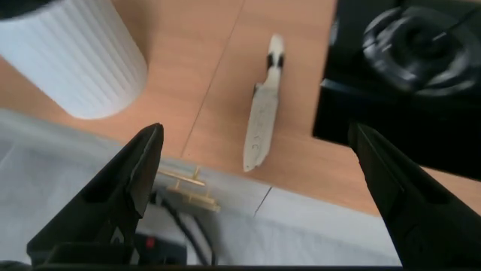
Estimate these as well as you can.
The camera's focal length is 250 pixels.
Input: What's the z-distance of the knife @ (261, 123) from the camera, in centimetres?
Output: 38.0 centimetres
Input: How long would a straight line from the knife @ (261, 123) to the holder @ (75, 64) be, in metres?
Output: 0.262 metres
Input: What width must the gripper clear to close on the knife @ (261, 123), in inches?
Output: 1.6 inches
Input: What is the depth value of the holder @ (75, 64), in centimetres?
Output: 30.9 centimetres
